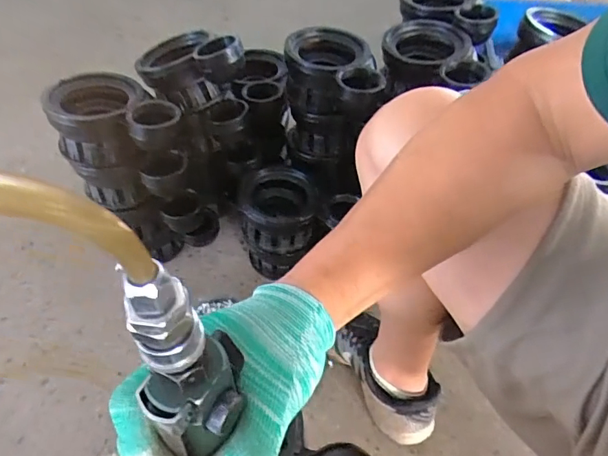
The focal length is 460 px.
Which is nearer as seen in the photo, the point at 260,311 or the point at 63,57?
the point at 260,311

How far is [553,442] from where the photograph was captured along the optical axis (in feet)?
1.43

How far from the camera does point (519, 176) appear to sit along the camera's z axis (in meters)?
0.32

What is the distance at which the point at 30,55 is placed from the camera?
1.41 m

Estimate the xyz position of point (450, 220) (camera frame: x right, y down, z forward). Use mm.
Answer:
(100, -6, 320)

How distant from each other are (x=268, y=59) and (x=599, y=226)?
68.3 cm

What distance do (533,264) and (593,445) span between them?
0.15 metres

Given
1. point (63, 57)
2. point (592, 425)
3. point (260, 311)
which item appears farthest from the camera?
point (63, 57)

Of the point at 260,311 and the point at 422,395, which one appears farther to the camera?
the point at 422,395

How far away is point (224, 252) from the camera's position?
3.002 ft

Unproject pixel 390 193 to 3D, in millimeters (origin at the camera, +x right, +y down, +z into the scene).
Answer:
(58, -24, 316)

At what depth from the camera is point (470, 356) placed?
47.5cm

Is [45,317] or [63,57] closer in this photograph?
[45,317]

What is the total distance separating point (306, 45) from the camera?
820mm

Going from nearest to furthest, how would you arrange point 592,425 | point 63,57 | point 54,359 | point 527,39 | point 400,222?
point 400,222
point 592,425
point 54,359
point 527,39
point 63,57

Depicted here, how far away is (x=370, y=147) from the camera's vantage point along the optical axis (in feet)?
1.39

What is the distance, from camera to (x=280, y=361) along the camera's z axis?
9.94 inches

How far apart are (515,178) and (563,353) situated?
6.80 inches

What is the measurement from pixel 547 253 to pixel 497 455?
1.514 feet

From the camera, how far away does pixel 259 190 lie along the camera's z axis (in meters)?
0.83

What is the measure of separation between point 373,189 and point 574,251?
182mm

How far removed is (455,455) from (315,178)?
1.612 feet

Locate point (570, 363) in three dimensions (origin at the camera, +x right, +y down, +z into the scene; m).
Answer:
(0.221, 0.112, 0.397)
